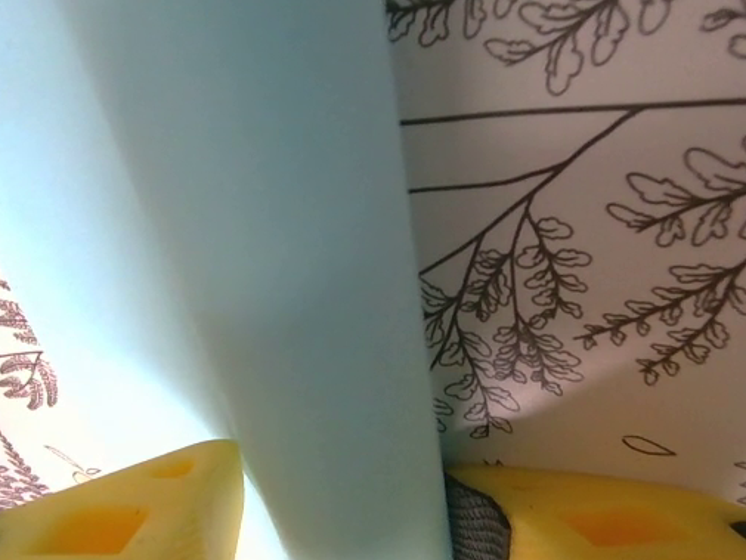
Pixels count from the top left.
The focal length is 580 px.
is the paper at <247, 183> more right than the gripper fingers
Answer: no
